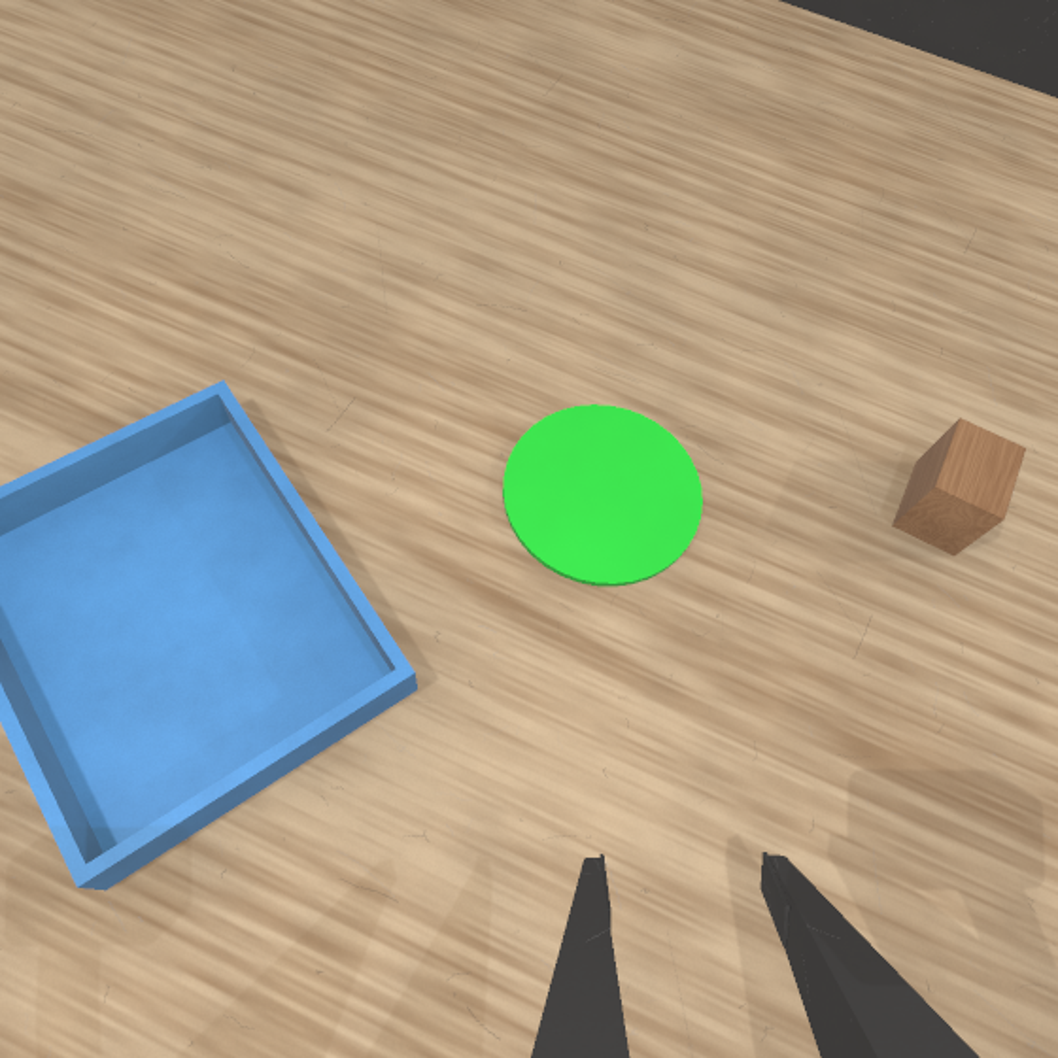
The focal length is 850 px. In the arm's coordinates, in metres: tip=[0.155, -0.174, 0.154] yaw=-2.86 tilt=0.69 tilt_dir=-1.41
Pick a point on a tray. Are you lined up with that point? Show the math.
Tray: at (174, 633)
Where the gripper would land, going straight down: (564, 898)
Gap right in the picture ≈ -0.159 m
Gap up in the picture ≈ 0.101 m
Picture right, in the arm's axes = (cos(yaw), sin(yaw)) = (cos(-2.86), sin(-2.86)) = (-0.961, -0.278)
Picture up, in the arm's axes = (-sin(yaw), cos(yaw)) = (0.278, -0.961)
Move = gap right × picture right + gap up × picture up = -0.159 × (-0.961, -0.278) + 0.101 × (0.278, -0.961) = (0.181, -0.053) m
Goal = tip + move = (0.155, -0.174) + (0.181, -0.053) = (0.336, -0.227) m
Length of the move = √(0.181² + (-0.053)²) = 0.189 m
Lined up (within 0.02 m)? 0.189 ≥ 0.02, so no
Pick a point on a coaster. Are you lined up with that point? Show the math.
Coaster: at (601, 495)
Where the gripper would land, going straight down: (564, 898)
Gap right in the picture ≈ 0.022 m
Gap up in the picture ≈ 0.170 m
Picture right, in the arm's axes = (cos(yaw), sin(yaw)) = (cos(-2.86), sin(-2.86)) = (-0.961, -0.278)
Picture up, in the arm's axes = (-sin(yaw), cos(yaw)) = (0.278, -0.961)
Move = gap right × picture right + gap up × picture up = 0.022 × (-0.961, -0.278) + 0.170 × (0.278, -0.961) = (0.026, -0.169) m
Goal = tip + move = (0.155, -0.174) + (0.026, -0.169) = (0.181, -0.343) m
Length of the move = √(0.026² + (-0.169)²) = 0.171 m
Lined up (within 0.02 m)? 0.171 ≥ 0.02, so no
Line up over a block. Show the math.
Block: at (960, 488)
Where the gripper would land, going straight down: (564, 898)
Gap right in the picture ≈ 0.172 m
Gap up in the picture ≈ 0.158 m
Picture right, in the arm's axes = (cos(yaw), sin(yaw)) = (cos(-2.86), sin(-2.86)) = (-0.961, -0.278)
Picture up, in the arm's axes = (-sin(yaw), cos(yaw)) = (0.278, -0.961)
Move = gap right × picture right + gap up × picture up = 0.172 × (-0.961, -0.278) + 0.158 × (0.278, -0.961) = (-0.121, -0.200) m
Goal = tip + move = (0.155, -0.174) + (-0.121, -0.200) = (0.034, -0.374) m
Length of the move = √((-0.121)² + (-0.200)²) = 0.234 m
Lined up before moving (within 0.02 m)? 0.234 ≥ 0.02, so no
